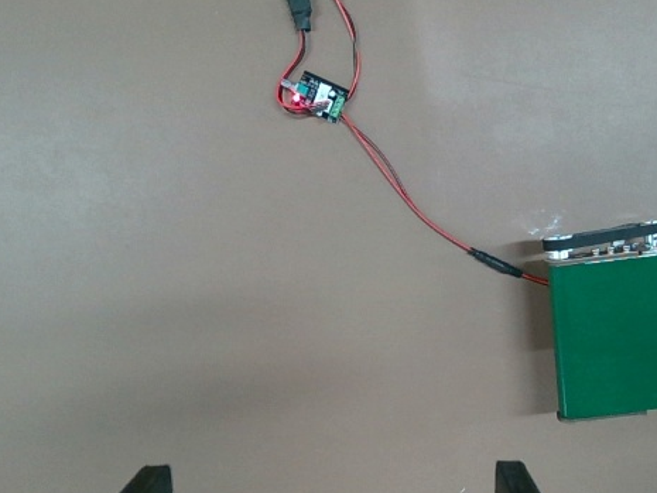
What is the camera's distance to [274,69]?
55.8cm

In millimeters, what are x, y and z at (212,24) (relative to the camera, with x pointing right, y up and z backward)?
(-113, 219, -560)

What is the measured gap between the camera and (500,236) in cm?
55.3

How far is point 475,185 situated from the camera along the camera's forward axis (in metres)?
0.551

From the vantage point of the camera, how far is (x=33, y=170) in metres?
0.593

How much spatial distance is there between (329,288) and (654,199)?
1.135 feet

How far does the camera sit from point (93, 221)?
0.593m

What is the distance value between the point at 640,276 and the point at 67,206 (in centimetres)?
57.2

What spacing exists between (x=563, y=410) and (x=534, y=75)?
329 mm

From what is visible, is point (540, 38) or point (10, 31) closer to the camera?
point (540, 38)

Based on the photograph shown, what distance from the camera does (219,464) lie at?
60.8 centimetres

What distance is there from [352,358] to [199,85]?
0.321m

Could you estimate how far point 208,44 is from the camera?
562 millimetres

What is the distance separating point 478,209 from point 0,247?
504 millimetres

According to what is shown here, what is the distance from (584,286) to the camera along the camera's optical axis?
48.3 cm

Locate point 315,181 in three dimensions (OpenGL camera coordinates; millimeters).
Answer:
(-12, 66, -566)

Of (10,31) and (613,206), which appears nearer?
(613,206)

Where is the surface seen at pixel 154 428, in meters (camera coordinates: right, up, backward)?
(-0.190, -0.201, -0.610)

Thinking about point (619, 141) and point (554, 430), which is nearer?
point (619, 141)

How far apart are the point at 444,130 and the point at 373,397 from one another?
290 mm

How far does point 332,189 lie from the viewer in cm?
56.5
